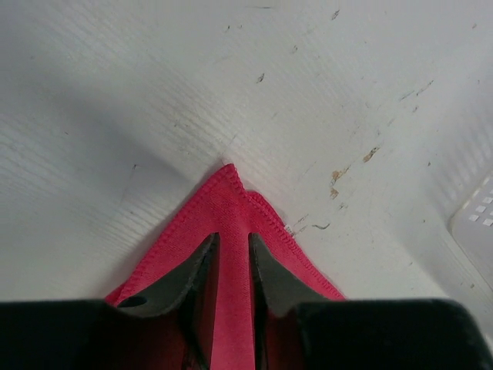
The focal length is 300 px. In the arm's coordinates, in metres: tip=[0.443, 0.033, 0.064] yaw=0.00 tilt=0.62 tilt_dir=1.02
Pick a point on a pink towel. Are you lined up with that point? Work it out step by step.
Pink towel: at (226, 210)
Spot straight below the gripper: (211, 204)
Offset right in the image ≈ 0.009 m
Offset up in the image ≈ -0.004 m
Image right, in the arm's axes = (cos(yaw), sin(yaw)) = (cos(0.00), sin(0.00)) = (1.000, 0.000)
Image up, in the arm's axes = (-sin(yaw), cos(yaw)) = (0.000, 1.000)
Move = offset right * image right + offset up * image up = 0.009 * (1.000, 0.000) + (-0.004) * (0.000, 1.000) = (0.009, -0.004) m
New position = tip + move = (0.443, 0.033) + (0.009, -0.004) = (0.452, 0.029) m
Length of the move = sqrt(0.009^2 + (-0.004)^2) = 0.010 m
Lined up (within 0.02 m)? 0.010 < 0.02, so yes
